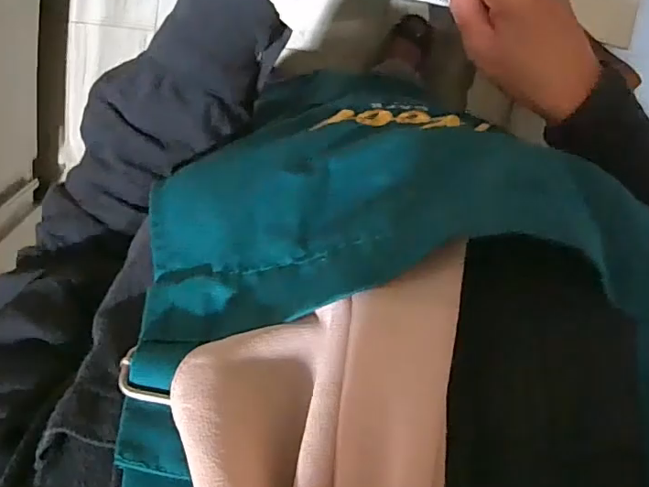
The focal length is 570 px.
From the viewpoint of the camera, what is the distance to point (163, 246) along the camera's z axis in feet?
0.708

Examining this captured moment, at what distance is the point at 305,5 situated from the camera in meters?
1.150

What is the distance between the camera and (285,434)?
0.157m

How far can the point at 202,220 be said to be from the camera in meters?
0.219

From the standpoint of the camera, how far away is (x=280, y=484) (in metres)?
0.145

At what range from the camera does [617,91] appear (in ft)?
0.923

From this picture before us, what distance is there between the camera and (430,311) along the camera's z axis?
168mm

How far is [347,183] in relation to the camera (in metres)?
0.230

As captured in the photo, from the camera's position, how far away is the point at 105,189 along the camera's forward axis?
0.287m
